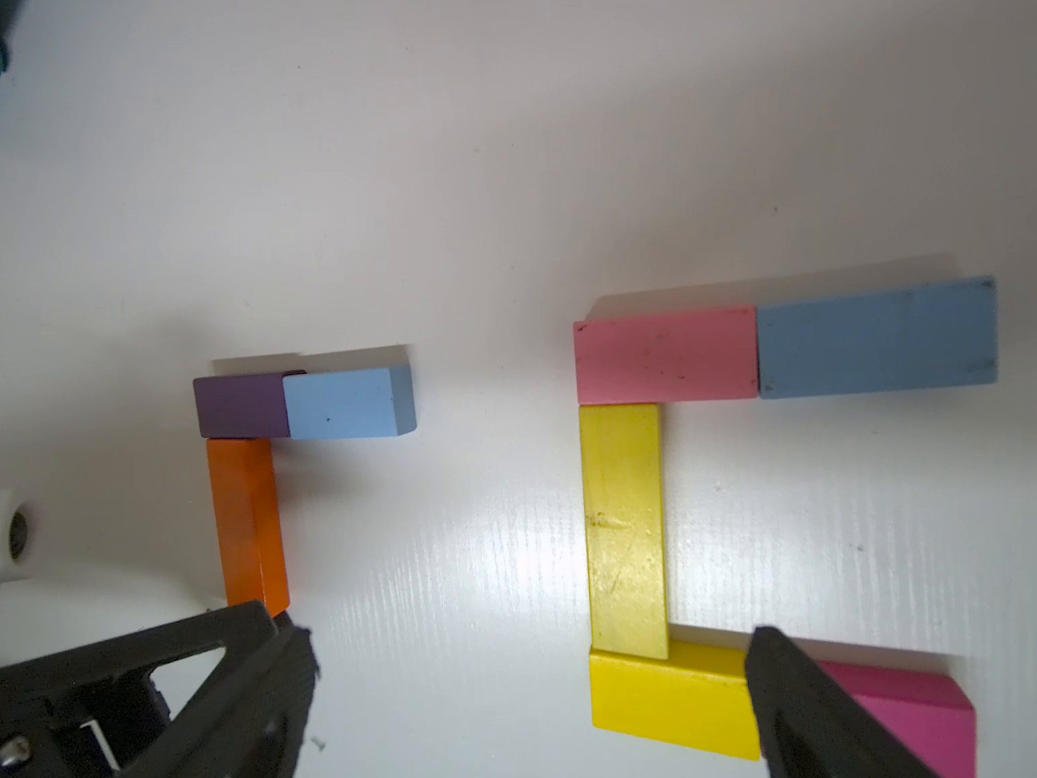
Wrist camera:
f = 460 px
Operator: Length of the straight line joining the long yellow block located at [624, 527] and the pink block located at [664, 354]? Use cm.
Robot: 6.0 cm
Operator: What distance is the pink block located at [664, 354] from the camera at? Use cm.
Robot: 15.7 cm
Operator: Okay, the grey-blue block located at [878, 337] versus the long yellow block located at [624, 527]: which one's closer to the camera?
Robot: the grey-blue block
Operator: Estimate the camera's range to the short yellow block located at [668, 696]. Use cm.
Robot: 17.0 cm
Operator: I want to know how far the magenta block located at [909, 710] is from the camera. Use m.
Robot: 0.146 m
